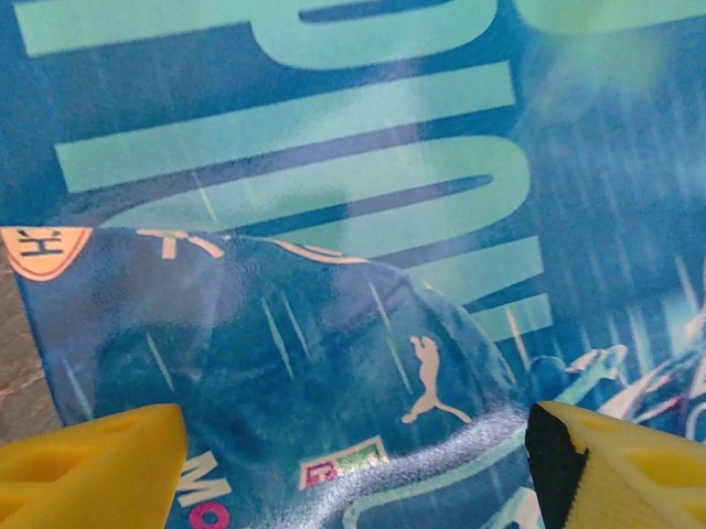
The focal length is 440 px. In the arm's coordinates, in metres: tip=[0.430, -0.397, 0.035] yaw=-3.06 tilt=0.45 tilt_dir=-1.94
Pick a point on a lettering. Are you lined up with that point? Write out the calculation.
Lettering: at (206, 489)
Spot straight below the gripper: (344, 406)
Gap right in the picture ≈ -0.034 m
Gap up in the picture ≈ -0.017 m
Picture right, in the arm's axes = (cos(yaw), sin(yaw)) = (cos(-3.06), sin(-3.06)) = (-0.997, -0.082)
Picture up, in the arm's axes = (-sin(yaw), cos(yaw)) = (0.082, -0.997)
Move = gap right * picture right + gap up * picture up = -0.034 * (-0.997, -0.082) + (-0.017) * (0.082, -0.997) = (0.033, 0.020) m
New position = tip + move = (0.430, -0.397) + (0.033, 0.020) = (0.463, -0.377) m
Distance to move = sqrt(0.033^2 + 0.020^2) = 0.039 m
Lined up (within 0.02 m)? 0.039 >= 0.02, so no
